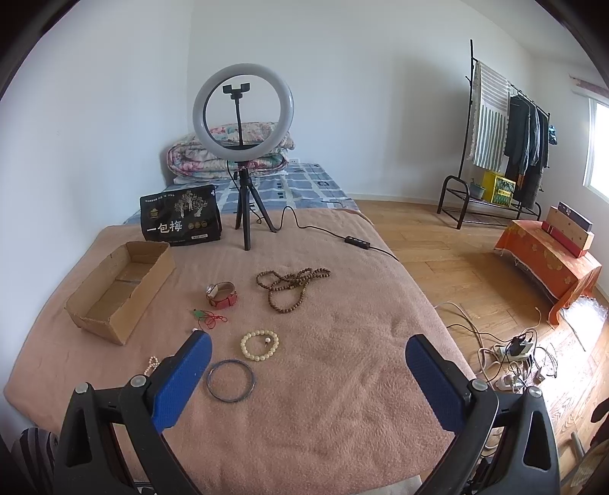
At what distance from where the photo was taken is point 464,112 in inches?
58.36

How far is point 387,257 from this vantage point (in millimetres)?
574

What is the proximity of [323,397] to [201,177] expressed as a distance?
131.0cm

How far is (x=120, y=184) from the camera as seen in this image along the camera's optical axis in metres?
0.727

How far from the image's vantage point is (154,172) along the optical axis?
3.340 ft

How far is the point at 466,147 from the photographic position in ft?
4.609

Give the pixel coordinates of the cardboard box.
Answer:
[113, 301]

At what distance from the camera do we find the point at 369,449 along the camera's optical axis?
0.208 meters

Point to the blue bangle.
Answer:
(230, 379)

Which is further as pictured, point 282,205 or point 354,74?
point 354,74

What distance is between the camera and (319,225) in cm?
70.3

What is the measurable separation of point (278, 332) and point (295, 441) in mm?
181

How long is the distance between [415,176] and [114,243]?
2.185m

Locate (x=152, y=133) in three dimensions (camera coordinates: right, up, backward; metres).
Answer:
(-0.837, 0.712, -0.921)

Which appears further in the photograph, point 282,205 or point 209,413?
point 282,205

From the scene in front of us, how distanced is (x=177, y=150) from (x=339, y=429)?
1.409 meters

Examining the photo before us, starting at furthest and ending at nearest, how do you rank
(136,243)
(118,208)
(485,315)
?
1. (485,315)
2. (118,208)
3. (136,243)

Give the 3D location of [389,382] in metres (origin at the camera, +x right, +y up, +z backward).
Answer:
(0.120, -0.171, -0.292)

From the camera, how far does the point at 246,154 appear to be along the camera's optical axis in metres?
0.502
